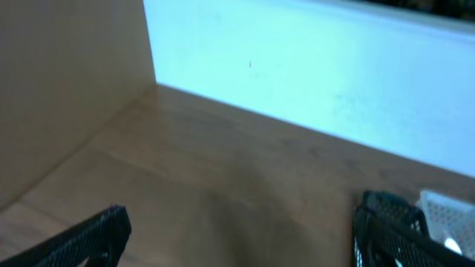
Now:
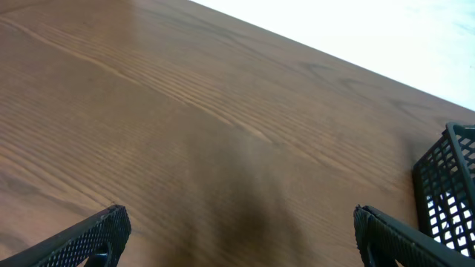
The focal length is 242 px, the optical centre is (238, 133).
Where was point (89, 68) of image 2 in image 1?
[145, 172]
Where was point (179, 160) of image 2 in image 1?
[206, 231]
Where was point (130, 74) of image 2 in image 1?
[170, 172]
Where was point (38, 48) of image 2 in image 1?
[114, 162]
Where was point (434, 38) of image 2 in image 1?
[371, 116]
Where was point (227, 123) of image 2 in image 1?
[232, 201]
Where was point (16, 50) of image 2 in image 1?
[103, 166]
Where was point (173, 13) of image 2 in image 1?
[189, 112]
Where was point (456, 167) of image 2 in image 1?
hidden
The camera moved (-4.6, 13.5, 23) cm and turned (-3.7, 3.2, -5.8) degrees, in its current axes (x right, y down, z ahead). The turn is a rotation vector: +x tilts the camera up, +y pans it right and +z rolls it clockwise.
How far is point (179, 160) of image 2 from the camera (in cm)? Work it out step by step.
Match in image 1: (206, 231)
Lens distortion: small
Corrected for the turn = (206, 231) rotated by (3.7, -3.2, 5.8) degrees = (184, 210)
Parallax in y = 210 − 160 = 50 px
Pixels from centre = 210 − 133 = 77 px
Depth = (focal length × move down − pixels from centre × move ahead) / parallax = (242 × 13.5 − 77 × 23) / 50 = (3267 − 1771) / 50 = 1496 / 50 = 29.9 cm
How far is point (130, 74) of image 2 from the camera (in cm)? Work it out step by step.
Match in image 1: (170, 172)
Lens distortion: small
Corrected for the turn = (170, 172) rotated by (3.7, -3.2, 5.8) degrees = (153, 149)
Parallax in y = 149 − 74 = 75 px
Pixels from centre = 149 − 133 = 16 px
Depth = (focal length × move down − pixels from centre × move ahead) / parallax = (242 × 13.5 − 16 × 23) / 75 = (3267 − 368) / 75 = 2899 / 75 = 38.7 cm
